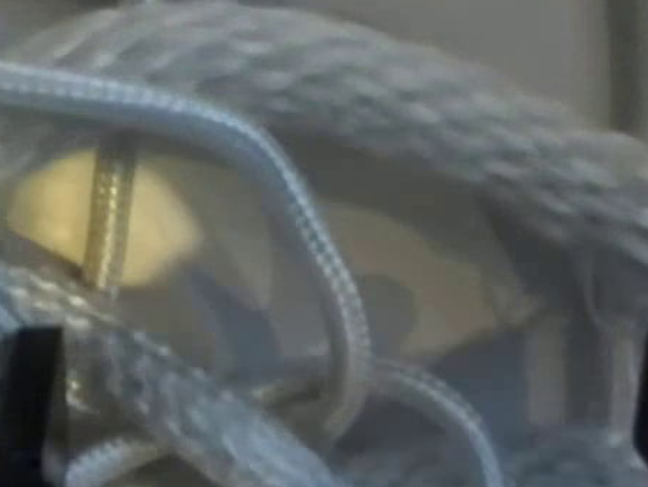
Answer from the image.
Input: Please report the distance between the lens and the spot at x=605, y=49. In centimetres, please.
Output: around 19.1 cm
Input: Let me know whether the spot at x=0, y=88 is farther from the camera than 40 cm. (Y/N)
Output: N
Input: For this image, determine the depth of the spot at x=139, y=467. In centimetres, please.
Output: around 17.6 cm
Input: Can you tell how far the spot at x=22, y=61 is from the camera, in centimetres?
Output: around 15.4 cm
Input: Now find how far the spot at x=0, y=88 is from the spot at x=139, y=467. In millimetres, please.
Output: around 67 mm
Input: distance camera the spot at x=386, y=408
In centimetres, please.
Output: around 18.9 cm
